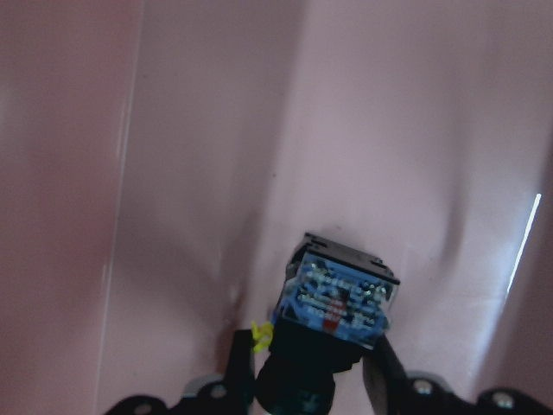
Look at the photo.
In this picture, how far from the camera is the spot at (444, 174), in meters? Answer in JSON.
Answer: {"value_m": 0.152}
Depth check: which is nearer the camera, the spot at (124, 179) or the base block at pixel (341, 298)? Answer in JSON.
Answer: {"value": "base block at pixel (341, 298)"}
Assess if the spot at (373, 220) is at a larger distance from the camera than the spot at (320, 325). Answer in JSON.
Answer: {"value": true}
